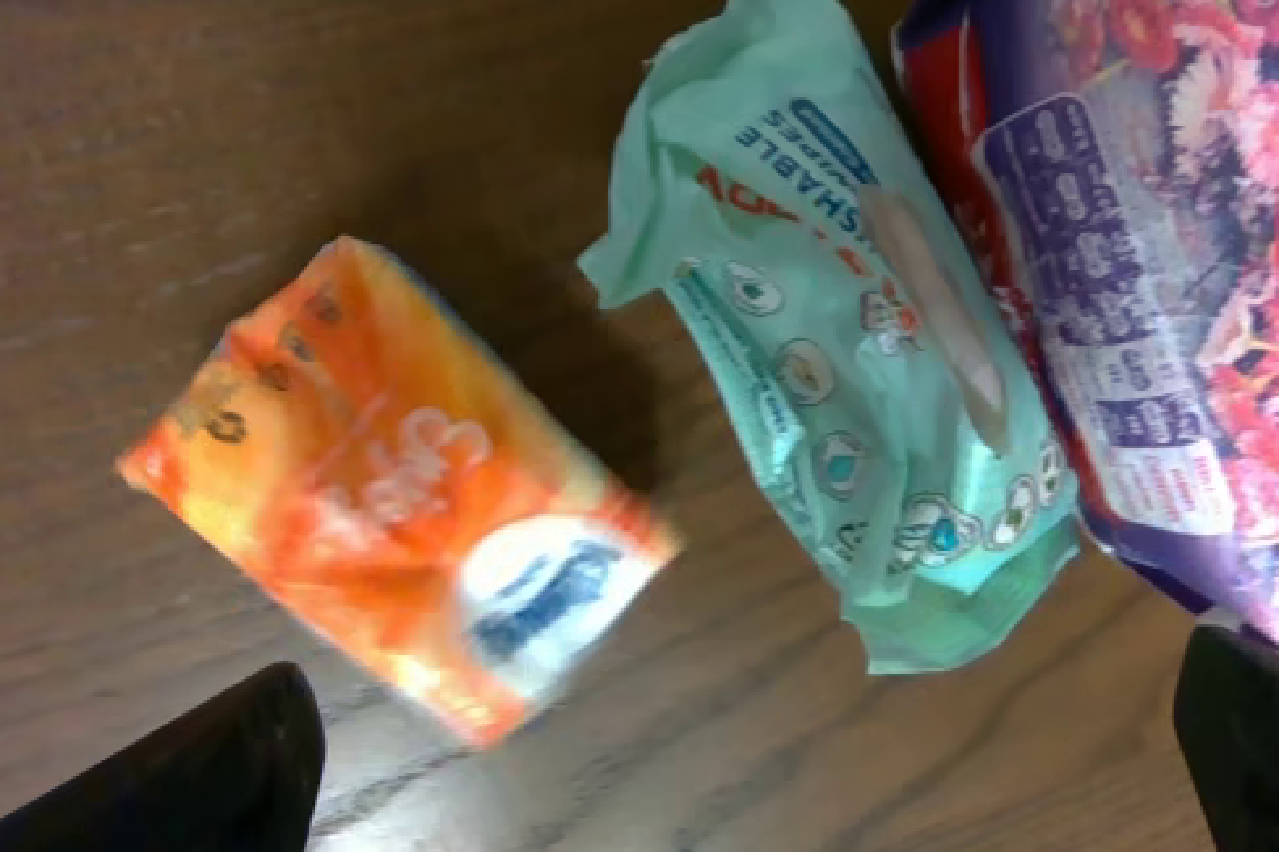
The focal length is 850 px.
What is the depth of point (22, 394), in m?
0.15
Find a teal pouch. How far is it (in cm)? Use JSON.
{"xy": [782, 229], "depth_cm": 12.8}
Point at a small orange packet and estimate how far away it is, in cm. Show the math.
Location: (357, 454)
Opposite edges: (225, 339), (587, 649)
Size in the image = √((587 - 225)² + (649 - 339)²) = 477 px
Real size ≈ 7.5 cm
Depth = focal length · real size / size in the image = 850 · 7.5 / 477 = 13.4 cm
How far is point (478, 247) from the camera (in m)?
0.16
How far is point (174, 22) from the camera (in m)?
0.15
